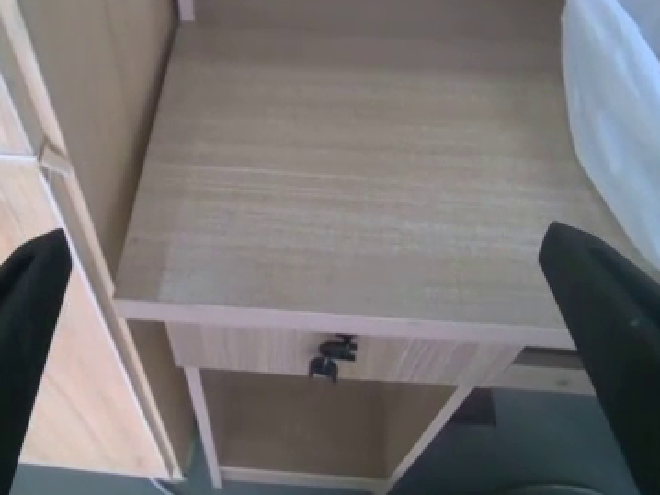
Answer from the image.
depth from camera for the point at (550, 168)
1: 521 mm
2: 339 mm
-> 1
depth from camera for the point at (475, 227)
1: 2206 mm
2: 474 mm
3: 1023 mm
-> 2
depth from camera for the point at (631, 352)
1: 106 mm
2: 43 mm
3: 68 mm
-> 1
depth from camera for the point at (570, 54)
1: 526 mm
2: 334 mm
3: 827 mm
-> 1
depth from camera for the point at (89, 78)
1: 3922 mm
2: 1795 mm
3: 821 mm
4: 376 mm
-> 4
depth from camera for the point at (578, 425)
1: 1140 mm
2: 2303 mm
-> 1
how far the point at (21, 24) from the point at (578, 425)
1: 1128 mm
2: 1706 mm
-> 1
